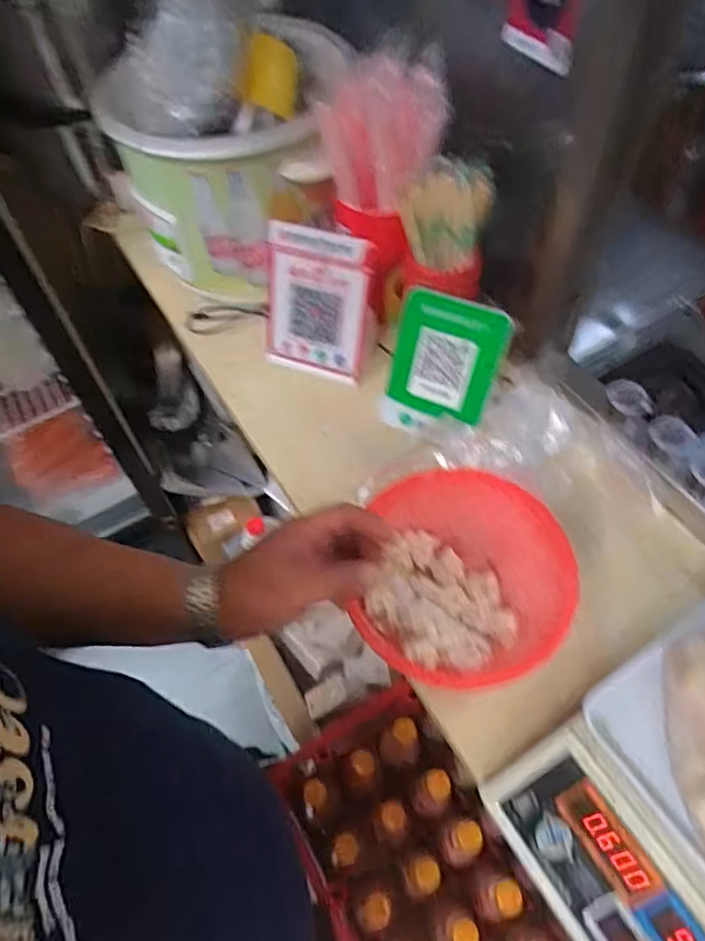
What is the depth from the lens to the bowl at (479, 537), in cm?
57.1
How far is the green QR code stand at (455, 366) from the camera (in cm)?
65.6
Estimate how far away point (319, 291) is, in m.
0.719
